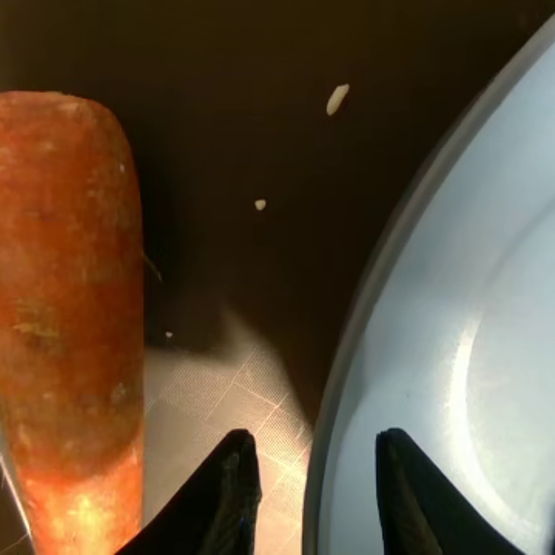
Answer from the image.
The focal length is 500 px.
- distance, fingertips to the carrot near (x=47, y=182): 6.5 cm.
